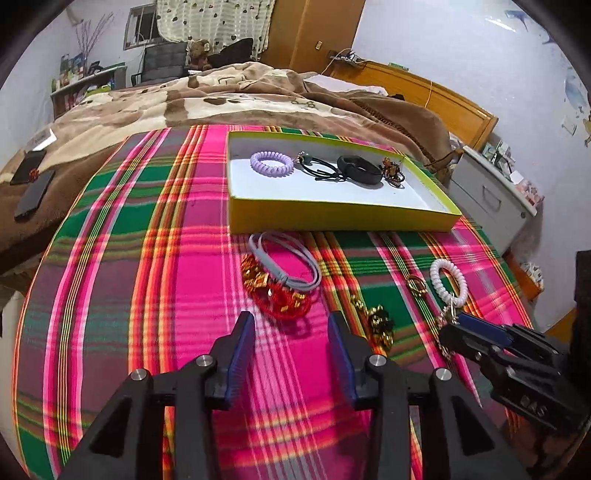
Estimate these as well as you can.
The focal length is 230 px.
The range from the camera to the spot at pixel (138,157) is 226 mm.
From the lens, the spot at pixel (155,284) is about 130 mm away.
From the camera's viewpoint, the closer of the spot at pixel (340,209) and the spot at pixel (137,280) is the spot at pixel (137,280).
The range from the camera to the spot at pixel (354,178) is 264 mm.
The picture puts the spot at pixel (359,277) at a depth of 170 mm.
